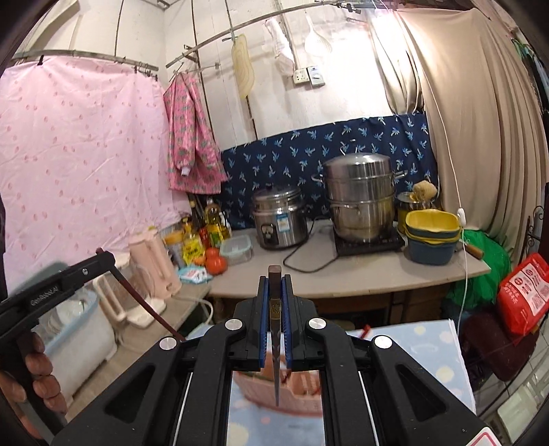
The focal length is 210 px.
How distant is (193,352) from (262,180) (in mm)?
1147

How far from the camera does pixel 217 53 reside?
98.9 centimetres

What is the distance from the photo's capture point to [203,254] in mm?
967

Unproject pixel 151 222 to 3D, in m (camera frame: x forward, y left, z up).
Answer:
(0.964, 0.640, 0.041)

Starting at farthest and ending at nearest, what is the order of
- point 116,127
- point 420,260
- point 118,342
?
point 116,127, point 420,260, point 118,342

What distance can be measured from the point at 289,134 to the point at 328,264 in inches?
26.85

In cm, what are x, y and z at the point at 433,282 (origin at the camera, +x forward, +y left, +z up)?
(52.7, -50.2, -16.6)

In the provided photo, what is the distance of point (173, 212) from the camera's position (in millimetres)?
1101

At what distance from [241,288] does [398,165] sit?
0.93 metres

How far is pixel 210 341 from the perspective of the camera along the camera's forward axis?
6.4cm

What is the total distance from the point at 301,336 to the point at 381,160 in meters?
0.74

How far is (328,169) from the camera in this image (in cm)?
76.0

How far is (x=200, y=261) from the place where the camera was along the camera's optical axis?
0.92m

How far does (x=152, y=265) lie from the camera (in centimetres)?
64.9

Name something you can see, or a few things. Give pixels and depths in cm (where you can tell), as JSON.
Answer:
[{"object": "dark brown chopstick", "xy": [275, 343]}, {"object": "red bag", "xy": [525, 295]}, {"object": "blue dotted tablecloth", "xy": [432, 357], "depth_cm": 31.8}, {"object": "basket", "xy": [295, 395]}]

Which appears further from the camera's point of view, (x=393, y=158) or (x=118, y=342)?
(x=393, y=158)

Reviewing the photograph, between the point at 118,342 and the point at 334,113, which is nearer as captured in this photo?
the point at 118,342

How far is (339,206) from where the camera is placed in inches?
29.90
